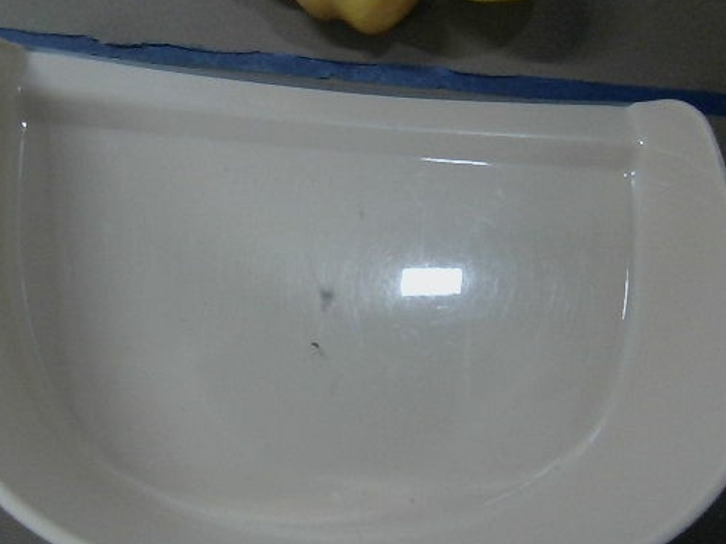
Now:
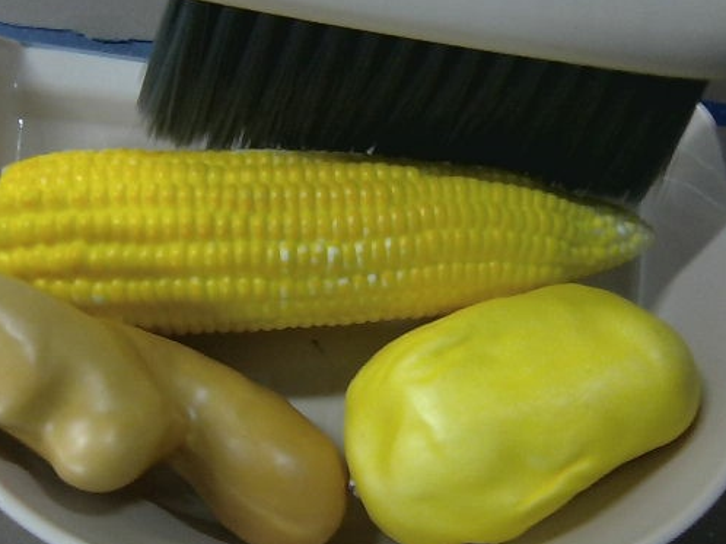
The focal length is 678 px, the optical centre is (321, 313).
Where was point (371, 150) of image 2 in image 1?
moved
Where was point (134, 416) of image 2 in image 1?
moved
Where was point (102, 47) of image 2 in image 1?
[115, 52]
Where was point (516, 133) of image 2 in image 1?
moved
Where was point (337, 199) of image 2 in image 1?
moved
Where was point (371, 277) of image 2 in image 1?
moved
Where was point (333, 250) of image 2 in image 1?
moved
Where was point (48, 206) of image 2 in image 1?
moved
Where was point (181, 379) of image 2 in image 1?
moved
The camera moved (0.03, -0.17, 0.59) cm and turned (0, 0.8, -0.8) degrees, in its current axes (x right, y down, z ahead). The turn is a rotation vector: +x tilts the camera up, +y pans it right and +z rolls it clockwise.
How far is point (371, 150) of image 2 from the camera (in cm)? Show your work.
In image 1: it moved, so can't triangulate
Depth ≈ 18.8 cm
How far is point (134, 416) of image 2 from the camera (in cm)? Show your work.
In image 1: it moved, so can't triangulate
Depth ≈ 14.3 cm
